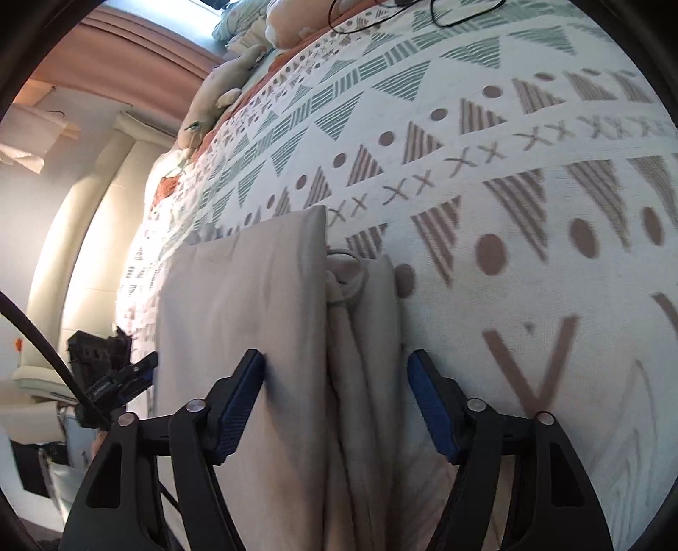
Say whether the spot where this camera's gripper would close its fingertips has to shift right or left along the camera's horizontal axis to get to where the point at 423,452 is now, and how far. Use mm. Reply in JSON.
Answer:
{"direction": "right", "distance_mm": 40}

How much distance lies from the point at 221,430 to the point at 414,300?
10.9 cm

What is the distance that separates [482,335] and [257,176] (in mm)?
323

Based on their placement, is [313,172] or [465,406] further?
[313,172]

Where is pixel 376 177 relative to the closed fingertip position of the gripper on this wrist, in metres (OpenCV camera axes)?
(0.026, -0.118, 0.051)

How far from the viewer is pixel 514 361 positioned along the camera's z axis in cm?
9.6

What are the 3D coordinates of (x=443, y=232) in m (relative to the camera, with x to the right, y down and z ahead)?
(0.057, -0.031, 0.135)

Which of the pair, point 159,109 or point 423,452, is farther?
point 159,109

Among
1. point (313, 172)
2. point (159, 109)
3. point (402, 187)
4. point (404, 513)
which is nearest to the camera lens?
point (404, 513)

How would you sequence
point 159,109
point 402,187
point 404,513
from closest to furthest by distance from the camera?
1. point 404,513
2. point 402,187
3. point 159,109

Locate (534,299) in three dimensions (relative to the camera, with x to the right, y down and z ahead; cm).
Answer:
(8.8, 0.4, 9.6)

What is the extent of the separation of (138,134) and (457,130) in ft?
6.260

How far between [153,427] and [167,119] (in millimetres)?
1955

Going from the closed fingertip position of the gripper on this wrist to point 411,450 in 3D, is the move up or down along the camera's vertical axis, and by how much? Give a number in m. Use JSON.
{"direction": "down", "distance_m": 0.043}

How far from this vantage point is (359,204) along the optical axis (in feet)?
0.599

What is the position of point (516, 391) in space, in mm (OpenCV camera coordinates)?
(78, 44, 91)

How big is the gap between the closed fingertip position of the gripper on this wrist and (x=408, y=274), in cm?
6.0

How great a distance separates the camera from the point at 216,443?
2.53 inches

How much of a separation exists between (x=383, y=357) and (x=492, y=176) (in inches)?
4.51

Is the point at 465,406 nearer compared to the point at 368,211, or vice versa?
the point at 465,406

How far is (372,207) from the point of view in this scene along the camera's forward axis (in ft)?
0.570

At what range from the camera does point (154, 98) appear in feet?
3.360

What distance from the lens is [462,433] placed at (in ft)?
0.224

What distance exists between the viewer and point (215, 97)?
0.799m

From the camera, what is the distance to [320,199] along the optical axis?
214 mm

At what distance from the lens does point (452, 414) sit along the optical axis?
2.93 inches

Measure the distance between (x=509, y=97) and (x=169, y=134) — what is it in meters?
1.915
